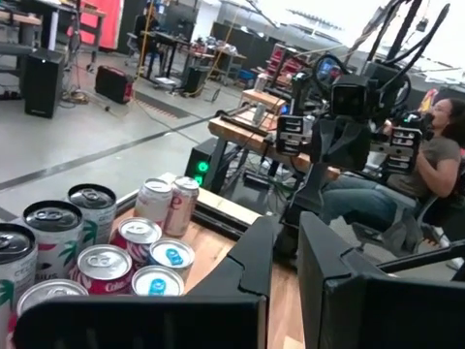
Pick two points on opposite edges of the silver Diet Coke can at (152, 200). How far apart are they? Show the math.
Real size ~ 6.3 cm
Opposite edges: (137, 196), (168, 205)
Apparent size = sqrt((168 - 137)**2 + (205 - 196)**2) = 32 px
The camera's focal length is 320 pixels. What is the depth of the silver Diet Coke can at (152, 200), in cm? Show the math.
Depth = focal length * real size / apparent size = 320 * 6.3 / 32 = 63.0 cm
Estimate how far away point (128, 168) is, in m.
2.840
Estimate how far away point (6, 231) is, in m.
0.280
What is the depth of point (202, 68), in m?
5.652
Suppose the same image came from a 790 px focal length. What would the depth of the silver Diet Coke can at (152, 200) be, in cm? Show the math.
Depth = focal length * real size / apparent size = 790 * 6.3 / 32 = 155.5 cm
